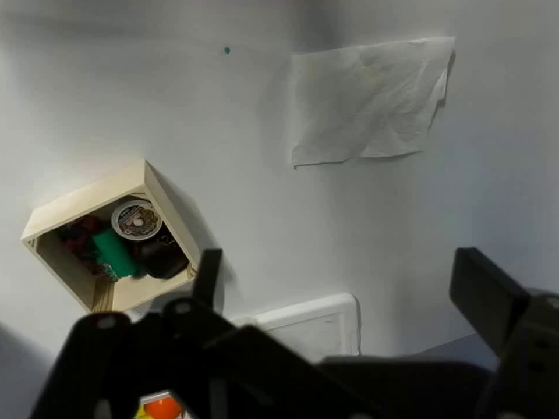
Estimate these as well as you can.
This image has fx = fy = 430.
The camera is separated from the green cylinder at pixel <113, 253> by 468 mm.
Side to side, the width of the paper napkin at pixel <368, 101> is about 134 mm.
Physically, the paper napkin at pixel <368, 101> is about 189 mm in length.
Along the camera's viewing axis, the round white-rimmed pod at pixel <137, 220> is 439 mm out.
